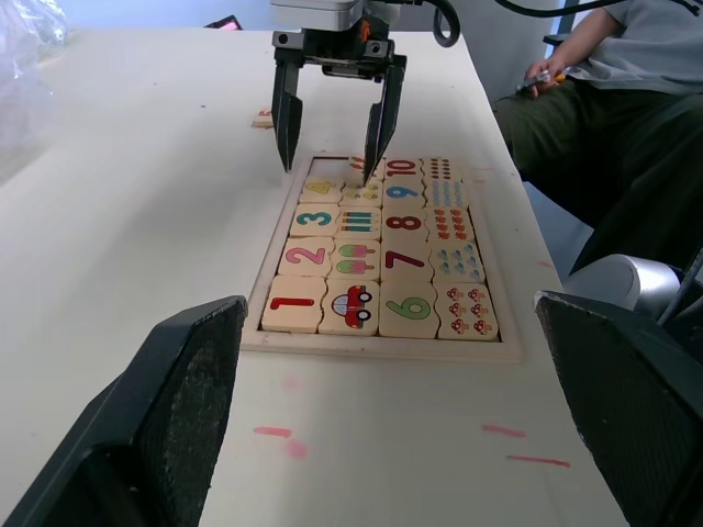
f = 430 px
Where in the image do you see a seated person, and how far from the camera (in cm)? Return JSON. Answer: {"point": [632, 89], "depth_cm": 92.2}
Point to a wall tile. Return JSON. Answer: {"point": null}
I want to know how far the spot at (444,199) is from the camera. Report lengths in cm. Return JSON. Answer: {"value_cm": 29.4}
